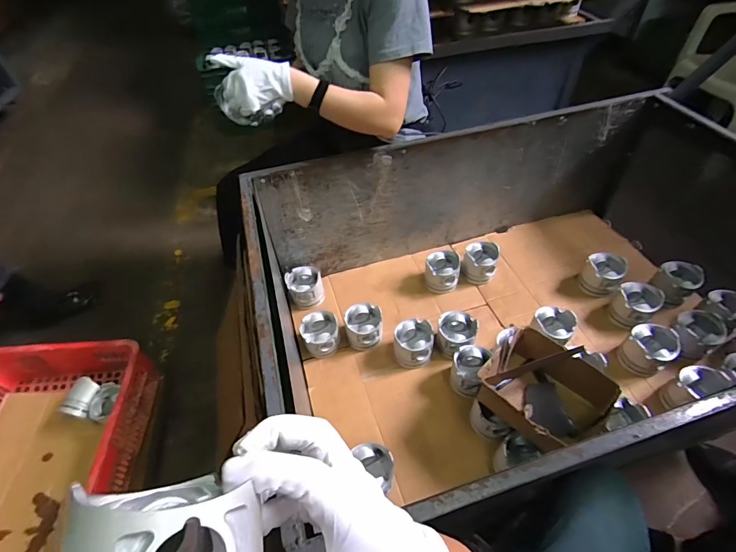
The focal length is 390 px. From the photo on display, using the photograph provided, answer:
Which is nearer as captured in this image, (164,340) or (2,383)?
(2,383)

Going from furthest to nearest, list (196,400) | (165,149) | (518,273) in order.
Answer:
(165,149)
(196,400)
(518,273)

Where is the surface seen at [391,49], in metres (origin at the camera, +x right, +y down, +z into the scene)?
(0.046, -0.440, 0.761)

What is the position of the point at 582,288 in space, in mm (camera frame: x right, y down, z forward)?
(556, 31, 1015)

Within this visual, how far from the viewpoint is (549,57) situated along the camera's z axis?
4.805 ft

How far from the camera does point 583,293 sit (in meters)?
1.013

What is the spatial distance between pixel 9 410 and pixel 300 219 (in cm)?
92.6

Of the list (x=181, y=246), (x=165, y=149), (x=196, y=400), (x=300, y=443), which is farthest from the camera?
(x=165, y=149)

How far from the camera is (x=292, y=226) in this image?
0.980 m

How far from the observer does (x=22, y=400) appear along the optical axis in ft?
3.450

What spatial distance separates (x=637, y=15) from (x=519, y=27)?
1.316 m

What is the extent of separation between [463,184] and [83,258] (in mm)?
1354

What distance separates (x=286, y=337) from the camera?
93.5 centimetres

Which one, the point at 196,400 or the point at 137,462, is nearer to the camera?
the point at 137,462

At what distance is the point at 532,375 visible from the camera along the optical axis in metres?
0.792

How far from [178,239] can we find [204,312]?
0.317m

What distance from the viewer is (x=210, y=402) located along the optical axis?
1366 mm

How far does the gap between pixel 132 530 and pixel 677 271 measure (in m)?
1.191

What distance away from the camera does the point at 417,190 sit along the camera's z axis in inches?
42.93

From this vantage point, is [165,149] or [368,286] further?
[165,149]

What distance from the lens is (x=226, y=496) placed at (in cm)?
19.3

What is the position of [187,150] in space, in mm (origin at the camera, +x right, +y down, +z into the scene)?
(-1081, -753, 2344)

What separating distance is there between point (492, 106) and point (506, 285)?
84.1 cm
